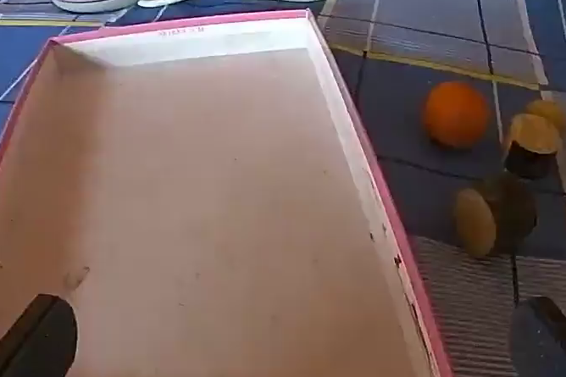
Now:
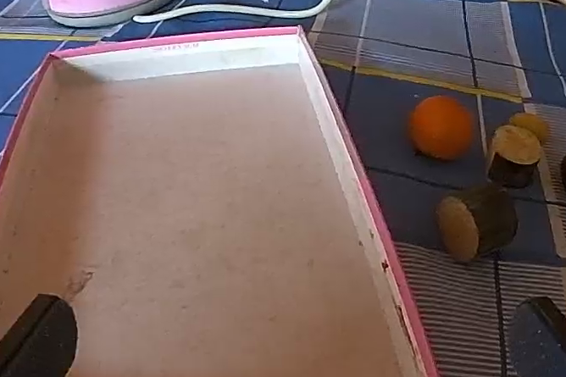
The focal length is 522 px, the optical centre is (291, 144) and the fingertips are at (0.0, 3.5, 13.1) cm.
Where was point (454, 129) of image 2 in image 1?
[469, 116]
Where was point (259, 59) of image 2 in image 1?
[266, 44]
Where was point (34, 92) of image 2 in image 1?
[33, 79]
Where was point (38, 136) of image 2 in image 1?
[36, 124]
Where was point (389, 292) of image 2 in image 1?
[402, 290]
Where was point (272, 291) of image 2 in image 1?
[276, 288]
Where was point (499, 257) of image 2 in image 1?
[516, 251]
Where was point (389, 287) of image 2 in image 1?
[402, 284]
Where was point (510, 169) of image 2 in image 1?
[527, 158]
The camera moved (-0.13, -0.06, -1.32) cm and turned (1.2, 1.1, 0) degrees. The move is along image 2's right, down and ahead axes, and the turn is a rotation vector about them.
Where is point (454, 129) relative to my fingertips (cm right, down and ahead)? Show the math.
Same point in image 1: (469, 116)
Lens distortion: small
With the camera's turn undone = (469, 116) rotated by (-1.2, -1.1, 0) degrees = (458, 127)
Disparity in x = 458 - 454 = 4 px, too small to triangulate
Depth by eye: about 29.4 cm
Right of the camera: about 9.5 cm
Down from the camera: about -0.9 cm
Offset = (right, down, depth) - fingertips = (9.5, -0.9, 29.4) - (0.0, 3.5, 13.1) = (9.5, -4.4, 16.3) cm
If I closed now, would that point be between the fingertips? no
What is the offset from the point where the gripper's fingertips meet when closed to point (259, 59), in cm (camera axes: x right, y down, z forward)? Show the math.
Same point in image 1: (266, 44)
Lens distortion: small
With the camera's turn undone = (266, 44) rotated by (-1.2, -1.1, 0) degrees = (256, 55)
Disparity in y = 55 - 59 = -4 px, too small to triangulate
Depth by eye: about 37.3 cm
Right of the camera = (x - centre x) * depth / focal length = (259 - 291) * 37.3 / 522 = -2.3 cm
Down from the camera = (y - centre y) * depth / focal length = (59 - 144) * 37.3 / 522 = -6.1 cm
Offset = (right, down, depth) - fingertips = (-2.3, -6.1, 37.3) - (0.0, 3.5, 13.1) = (-2.3, -9.6, 24.2) cm
If I closed now, would that point be between the fingertips? no
